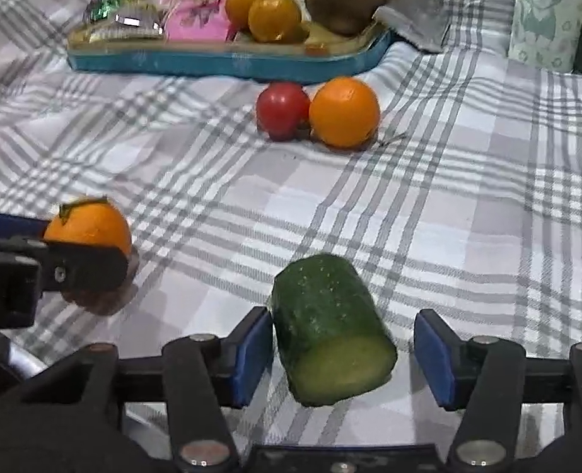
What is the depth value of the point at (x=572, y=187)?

about 8.9 in

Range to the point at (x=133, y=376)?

about 3.5 in

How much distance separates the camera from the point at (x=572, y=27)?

about 12.5 in

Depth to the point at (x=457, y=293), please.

about 7.3 in

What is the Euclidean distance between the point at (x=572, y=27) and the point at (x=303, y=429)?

about 14.7 in

